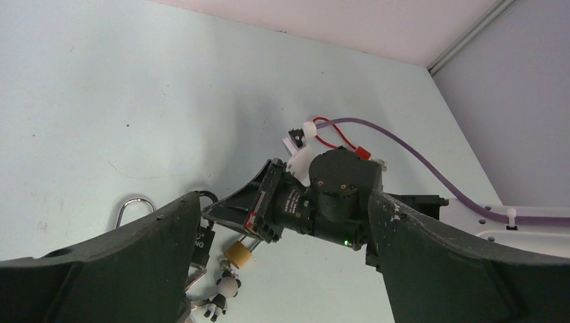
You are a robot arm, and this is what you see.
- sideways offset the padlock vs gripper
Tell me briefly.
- Roughly 0.065 m to the left.
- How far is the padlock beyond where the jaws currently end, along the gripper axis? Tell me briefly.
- The padlock: 0.076 m.
